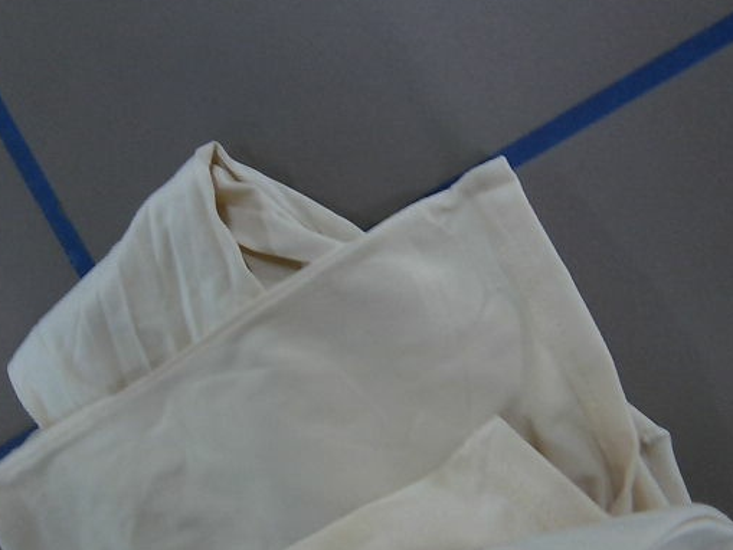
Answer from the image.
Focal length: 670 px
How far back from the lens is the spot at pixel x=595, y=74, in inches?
About 10.6 inches.
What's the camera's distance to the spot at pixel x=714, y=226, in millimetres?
About 264 millimetres.
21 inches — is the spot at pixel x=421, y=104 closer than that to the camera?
Yes.
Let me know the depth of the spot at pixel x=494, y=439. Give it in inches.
About 10.3 inches.
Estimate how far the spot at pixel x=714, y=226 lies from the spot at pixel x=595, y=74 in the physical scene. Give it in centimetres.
About 7.7 centimetres.
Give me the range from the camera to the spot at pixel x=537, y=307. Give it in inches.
About 10.5 inches.
